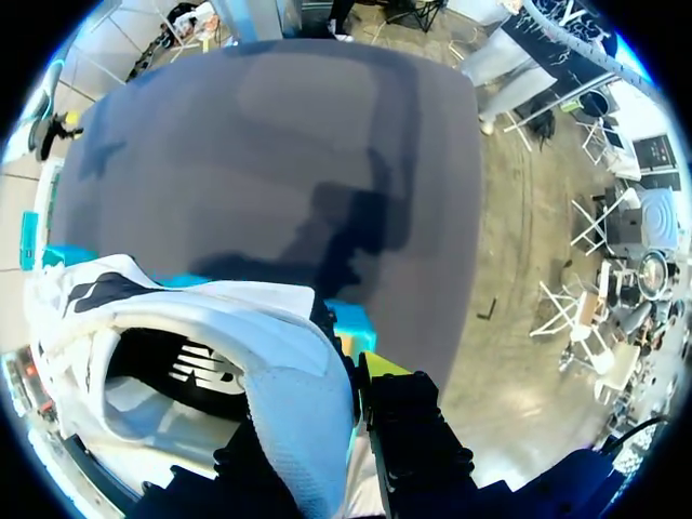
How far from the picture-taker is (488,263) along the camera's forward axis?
1247 millimetres

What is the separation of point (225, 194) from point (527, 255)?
5.855ft

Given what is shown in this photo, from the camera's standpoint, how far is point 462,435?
1331mm

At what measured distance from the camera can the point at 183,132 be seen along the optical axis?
0.373 m

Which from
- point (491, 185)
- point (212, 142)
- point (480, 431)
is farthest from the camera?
point (480, 431)

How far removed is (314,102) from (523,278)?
5.507 ft

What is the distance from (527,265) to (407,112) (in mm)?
1510

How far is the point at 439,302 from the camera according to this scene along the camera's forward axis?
430 mm

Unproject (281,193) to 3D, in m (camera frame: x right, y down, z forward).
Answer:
(-0.116, -0.133, 0.399)

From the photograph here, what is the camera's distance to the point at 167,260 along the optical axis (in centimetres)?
39.2

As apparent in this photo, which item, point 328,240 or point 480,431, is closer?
point 328,240

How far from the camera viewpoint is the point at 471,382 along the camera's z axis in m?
1.300

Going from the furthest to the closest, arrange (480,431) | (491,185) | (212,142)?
(480,431), (491,185), (212,142)

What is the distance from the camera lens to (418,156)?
1.342 feet

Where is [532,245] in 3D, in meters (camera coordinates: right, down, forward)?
(1.391, -0.139, 1.265)

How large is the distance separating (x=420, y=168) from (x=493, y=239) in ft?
3.797

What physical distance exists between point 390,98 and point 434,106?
0.343 ft

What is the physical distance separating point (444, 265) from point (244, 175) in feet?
1.420

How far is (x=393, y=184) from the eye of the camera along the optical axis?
1.347ft

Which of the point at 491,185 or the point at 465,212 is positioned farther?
the point at 491,185

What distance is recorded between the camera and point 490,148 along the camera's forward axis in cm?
120.2

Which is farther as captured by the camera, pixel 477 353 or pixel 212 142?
pixel 477 353

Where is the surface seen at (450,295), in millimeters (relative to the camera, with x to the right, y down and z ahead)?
(217, 63, 430)
